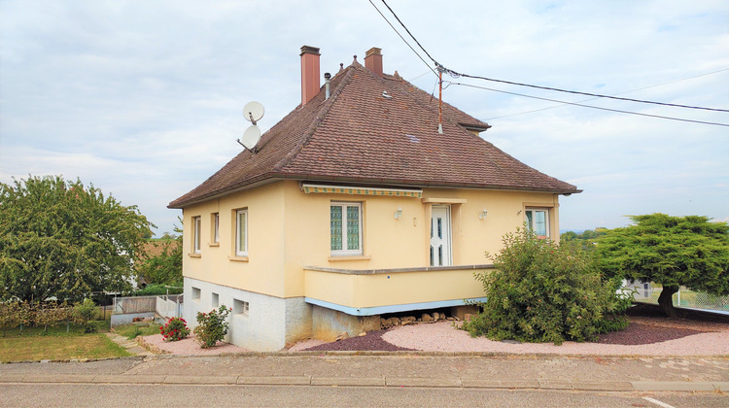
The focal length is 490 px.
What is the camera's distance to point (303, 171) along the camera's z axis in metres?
11.2

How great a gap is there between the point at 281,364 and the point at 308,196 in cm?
461

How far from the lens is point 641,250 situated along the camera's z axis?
1123cm

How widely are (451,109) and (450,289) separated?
945 cm

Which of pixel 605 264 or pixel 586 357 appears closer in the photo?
pixel 586 357

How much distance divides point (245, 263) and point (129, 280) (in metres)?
19.1

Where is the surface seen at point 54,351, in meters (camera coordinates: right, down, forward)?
(-10.02, 4.77, 15.95)

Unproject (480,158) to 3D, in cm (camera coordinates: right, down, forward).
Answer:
(361, -141, 1532)

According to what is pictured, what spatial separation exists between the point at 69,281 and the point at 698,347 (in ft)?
85.1

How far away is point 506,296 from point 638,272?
388 cm

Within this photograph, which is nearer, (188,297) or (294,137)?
(294,137)

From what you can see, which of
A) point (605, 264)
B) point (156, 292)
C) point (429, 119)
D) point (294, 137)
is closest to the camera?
point (605, 264)

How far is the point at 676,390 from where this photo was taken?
684 cm

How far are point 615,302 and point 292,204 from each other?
7.33 metres

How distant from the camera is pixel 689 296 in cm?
1385

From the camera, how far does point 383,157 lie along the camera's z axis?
13.0m

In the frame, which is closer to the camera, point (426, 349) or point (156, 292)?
point (426, 349)

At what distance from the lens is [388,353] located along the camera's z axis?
8469 millimetres

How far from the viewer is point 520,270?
997 centimetres

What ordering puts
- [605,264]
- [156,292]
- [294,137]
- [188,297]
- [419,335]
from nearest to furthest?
[419,335] → [605,264] → [294,137] → [188,297] → [156,292]

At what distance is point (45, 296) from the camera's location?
78.6 feet

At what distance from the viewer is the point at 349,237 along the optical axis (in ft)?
41.2

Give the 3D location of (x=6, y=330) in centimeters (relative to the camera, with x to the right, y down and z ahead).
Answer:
(-1519, 538, 2089)
